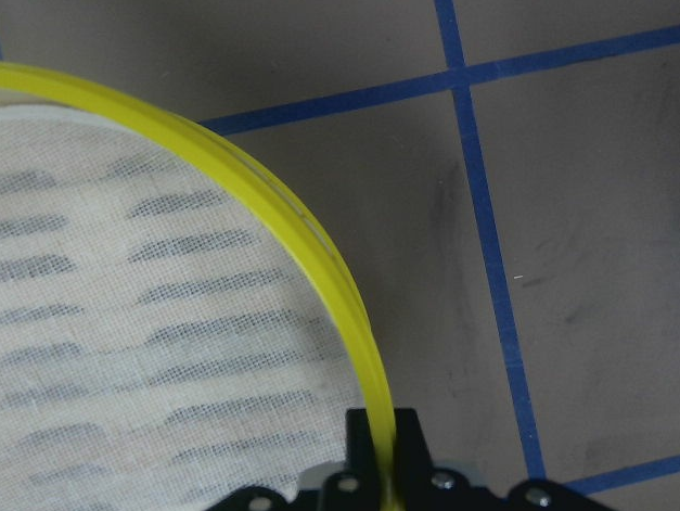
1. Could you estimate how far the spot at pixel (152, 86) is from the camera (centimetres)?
Roughly 26.6 cm.
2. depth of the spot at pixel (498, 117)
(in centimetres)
Roughly 27.2 cm.
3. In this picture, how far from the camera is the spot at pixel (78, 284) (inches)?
Roughly 6.6 in.
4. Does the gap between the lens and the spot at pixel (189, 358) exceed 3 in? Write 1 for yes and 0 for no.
1
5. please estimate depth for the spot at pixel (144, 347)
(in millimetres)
Roughly 171 mm.
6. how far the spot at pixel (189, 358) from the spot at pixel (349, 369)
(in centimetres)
Roughly 5.5 cm.
